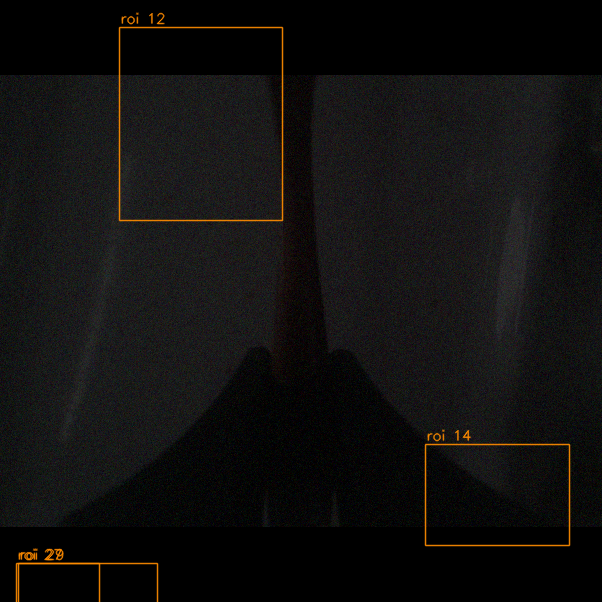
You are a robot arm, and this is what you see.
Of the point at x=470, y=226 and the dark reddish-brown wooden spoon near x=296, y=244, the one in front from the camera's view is the dark reddish-brown wooden spoon near x=296, y=244.
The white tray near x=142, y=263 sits 18 cm from the camera.
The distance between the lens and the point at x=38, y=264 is 18 cm.
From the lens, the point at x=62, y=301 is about 18 cm away.
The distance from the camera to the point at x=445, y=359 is 17 cm.
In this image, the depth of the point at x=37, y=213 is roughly 18 cm.
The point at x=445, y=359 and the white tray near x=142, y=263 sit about 12 cm from each other.
